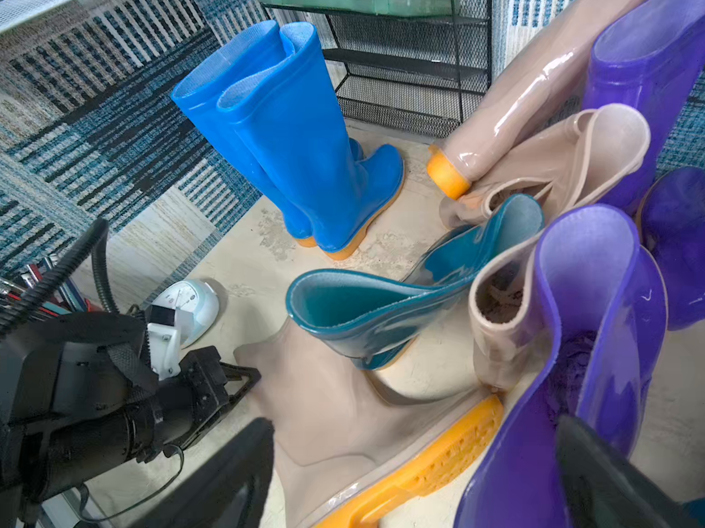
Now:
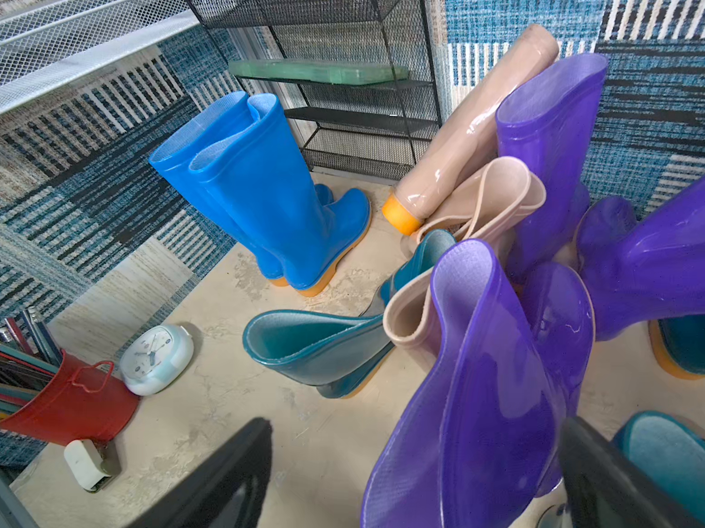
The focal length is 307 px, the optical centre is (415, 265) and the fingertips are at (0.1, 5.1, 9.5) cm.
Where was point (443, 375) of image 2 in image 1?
[554, 368]
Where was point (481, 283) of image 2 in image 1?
[615, 261]
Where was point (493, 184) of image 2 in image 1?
[601, 138]
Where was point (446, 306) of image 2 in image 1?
[556, 284]
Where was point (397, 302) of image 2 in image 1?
[485, 274]
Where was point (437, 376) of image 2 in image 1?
[552, 370]
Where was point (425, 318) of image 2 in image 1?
[528, 297]
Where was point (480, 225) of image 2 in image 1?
[589, 188]
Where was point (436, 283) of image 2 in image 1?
[544, 256]
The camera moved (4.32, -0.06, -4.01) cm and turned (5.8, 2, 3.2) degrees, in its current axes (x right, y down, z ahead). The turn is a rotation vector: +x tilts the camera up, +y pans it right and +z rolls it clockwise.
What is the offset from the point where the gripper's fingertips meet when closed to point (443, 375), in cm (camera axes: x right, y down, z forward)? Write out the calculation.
Same point in image 1: (554, 368)
Lens distortion: small
With the camera's turn undone = (554, 368) rotated by (-5.8, -2, -3.2) degrees = (553, 394)
Disparity in x = 553 - 443 = 110 px
Pixels from centre = 553 - 415 = 138 px
Depth = (focal length * move right - pixels from centre * move ahead) / disparity = (307 * 4.32 - 138 * (-4.01)) / 110 = (1326.24 - (-553.38)) / 110 = 1879.62 / 110 = 17.1 cm
Right of the camera ~ 1.5 cm
Down from the camera ~ 5.7 cm
Offset = (right, down, depth) - fingertips = (1.5, 5.7, 17.1) - (0.1, 5.1, 9.5) = (1.4, 0.6, 7.6) cm
Between the fingers? no
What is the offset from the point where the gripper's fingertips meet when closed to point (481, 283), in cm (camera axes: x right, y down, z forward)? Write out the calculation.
Same point in image 1: (615, 261)
Lens distortion: small
With the camera's turn undone = (615, 261) rotated by (-5.8, -2, -3.2) degrees = (601, 281)
Disparity in x = 601 - 481 = 120 px
Pixels from centre = 601 - 415 = 186 px
Depth = (focal length * move right - pixels from centre * move ahead) / disparity = (307 * 4.32 - 186 * (-4.01)) / 120 = (1326.24 - (-745.86)) / 120 = 2072.1 / 120 = 17.3 cm
Right of the camera = (x - centre x) * depth / focal length = (481 - 415) * 17.3 / 307 = 3.7 cm
Down from the camera = (y - centre y) * depth / focal length = (283 - 265) * 17.3 / 307 = 1.0 cm
Offset = (right, down, depth) - fingertips = (3.7, 1.0, 17.3) - (0.1, 5.1, 9.5) = (3.6, -4.1, 7.8) cm
Between the fingers? no
